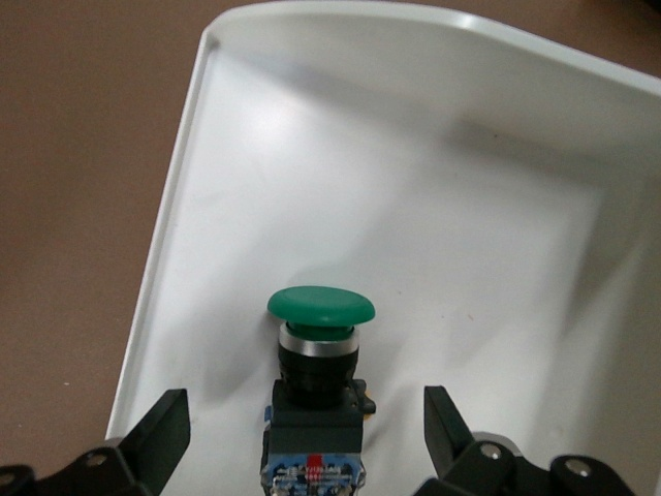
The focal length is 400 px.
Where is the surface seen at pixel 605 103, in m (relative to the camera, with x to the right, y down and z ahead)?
(0.087, -0.047, 0.127)

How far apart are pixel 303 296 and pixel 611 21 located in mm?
275

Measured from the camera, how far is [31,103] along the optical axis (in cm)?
22.2

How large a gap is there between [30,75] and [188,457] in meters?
0.22

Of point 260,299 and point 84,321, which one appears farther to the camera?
point 84,321

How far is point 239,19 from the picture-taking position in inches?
5.38

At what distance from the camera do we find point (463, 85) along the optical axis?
13.9 centimetres

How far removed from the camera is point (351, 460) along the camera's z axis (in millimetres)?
142

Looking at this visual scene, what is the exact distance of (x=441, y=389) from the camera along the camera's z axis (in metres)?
0.14

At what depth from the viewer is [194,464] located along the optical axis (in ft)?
0.55

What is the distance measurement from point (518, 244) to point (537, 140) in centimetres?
4.5

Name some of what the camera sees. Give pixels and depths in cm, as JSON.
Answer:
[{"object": "button", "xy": [317, 386], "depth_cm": 14.0}]

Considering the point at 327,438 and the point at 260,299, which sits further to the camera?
the point at 260,299

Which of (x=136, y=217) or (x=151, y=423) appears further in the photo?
(x=136, y=217)

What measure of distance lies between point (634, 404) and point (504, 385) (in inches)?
1.87

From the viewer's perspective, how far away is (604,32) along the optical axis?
0.26 meters

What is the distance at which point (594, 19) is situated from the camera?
0.26 meters

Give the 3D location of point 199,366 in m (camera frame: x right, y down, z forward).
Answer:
(-0.055, 0.048, 0.165)
